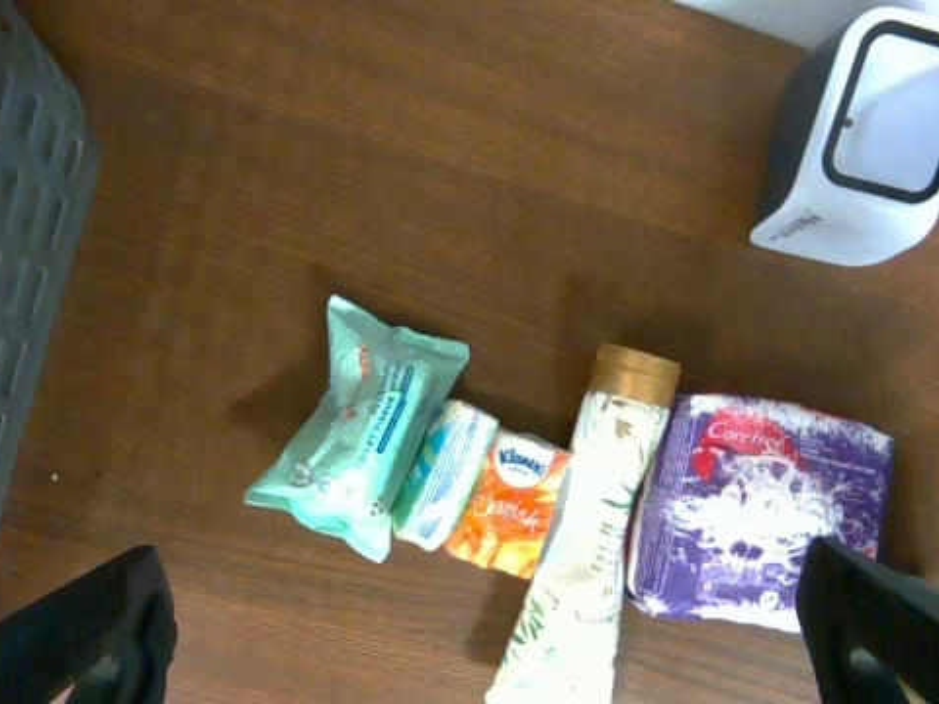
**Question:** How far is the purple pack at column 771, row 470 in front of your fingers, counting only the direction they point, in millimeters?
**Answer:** 204mm

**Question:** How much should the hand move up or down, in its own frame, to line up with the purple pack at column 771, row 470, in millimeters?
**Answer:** down 132mm

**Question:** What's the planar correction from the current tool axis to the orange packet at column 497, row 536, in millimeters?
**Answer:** right 5mm; down 170mm

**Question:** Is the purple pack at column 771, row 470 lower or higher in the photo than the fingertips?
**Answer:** higher

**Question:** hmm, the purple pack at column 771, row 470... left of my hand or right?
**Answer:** right

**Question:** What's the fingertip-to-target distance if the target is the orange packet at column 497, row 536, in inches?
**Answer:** 10.2in

